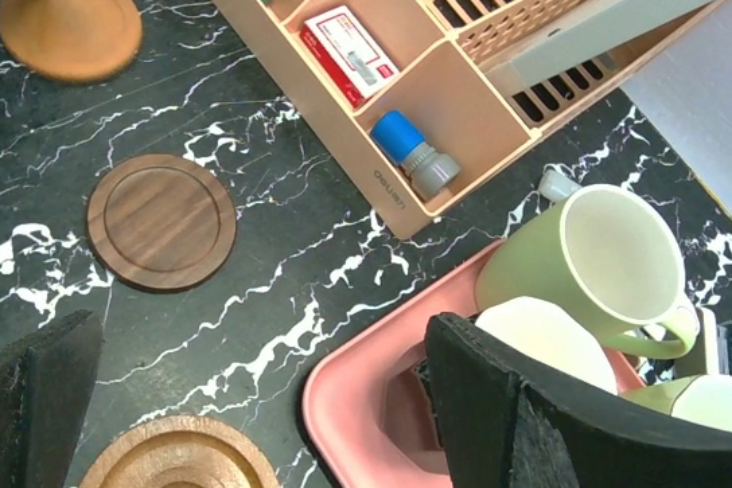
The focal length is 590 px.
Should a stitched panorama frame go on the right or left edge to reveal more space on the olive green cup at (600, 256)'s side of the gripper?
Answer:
right
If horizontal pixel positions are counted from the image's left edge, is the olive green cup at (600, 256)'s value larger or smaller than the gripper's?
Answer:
larger
